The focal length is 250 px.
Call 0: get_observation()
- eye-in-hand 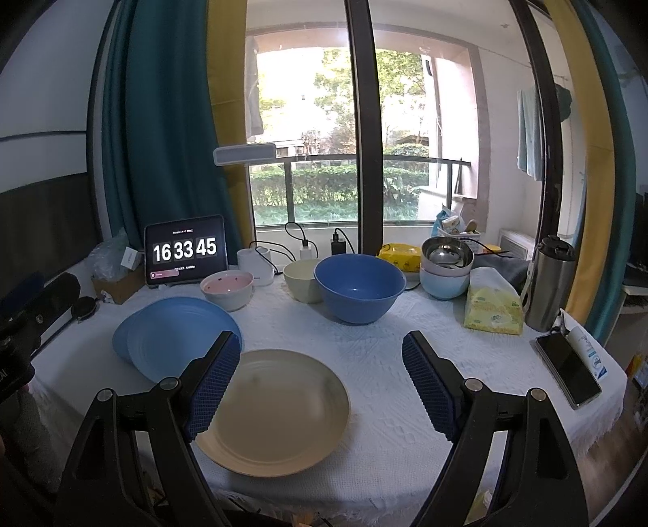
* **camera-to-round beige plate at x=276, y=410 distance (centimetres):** 27.1
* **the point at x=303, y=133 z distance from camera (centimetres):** 156.1
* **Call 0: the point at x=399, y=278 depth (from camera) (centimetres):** 45.1
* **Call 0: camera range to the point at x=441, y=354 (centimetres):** 34.1
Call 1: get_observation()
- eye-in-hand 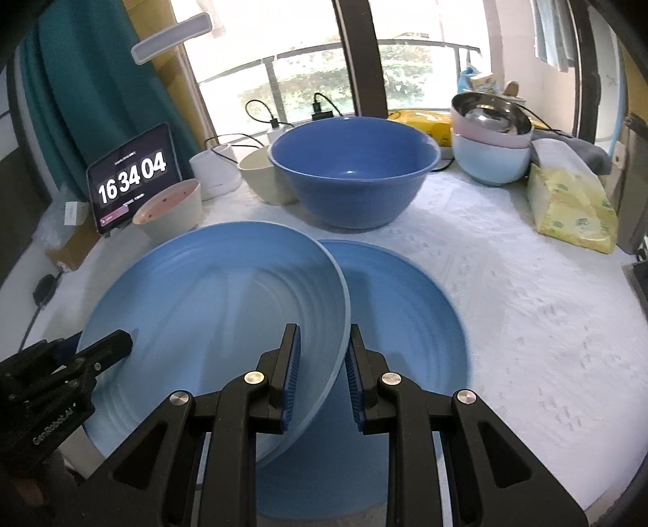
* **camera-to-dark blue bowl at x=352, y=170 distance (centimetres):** 29.7
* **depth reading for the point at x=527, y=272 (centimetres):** 16.5
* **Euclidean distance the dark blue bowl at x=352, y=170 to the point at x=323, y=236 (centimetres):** 10.2
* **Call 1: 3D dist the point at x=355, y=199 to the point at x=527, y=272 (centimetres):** 16.7
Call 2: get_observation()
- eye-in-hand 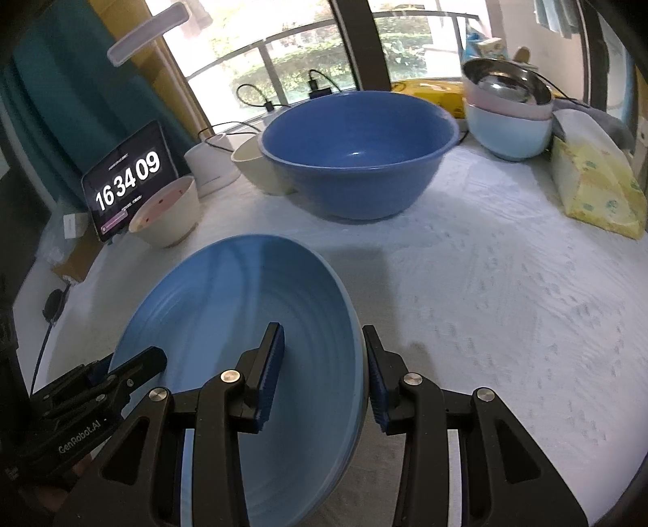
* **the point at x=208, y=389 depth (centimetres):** 6.8
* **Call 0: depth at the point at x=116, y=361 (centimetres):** 31.0
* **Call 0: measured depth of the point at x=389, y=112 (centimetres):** 196.7
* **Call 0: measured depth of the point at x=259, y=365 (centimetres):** 33.1
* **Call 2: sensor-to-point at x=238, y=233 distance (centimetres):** 27.6
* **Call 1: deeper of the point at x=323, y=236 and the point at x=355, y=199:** point at x=323, y=236
